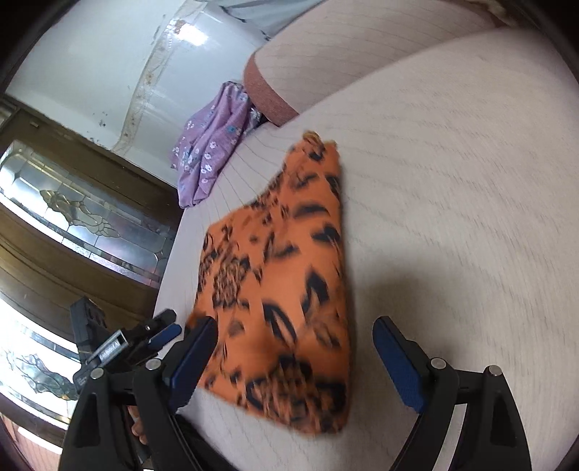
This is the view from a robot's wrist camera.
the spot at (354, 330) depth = 165 mm
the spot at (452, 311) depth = 117 mm
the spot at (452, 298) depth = 120 mm
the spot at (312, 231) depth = 175 mm
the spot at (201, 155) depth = 622 mm
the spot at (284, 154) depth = 414 mm
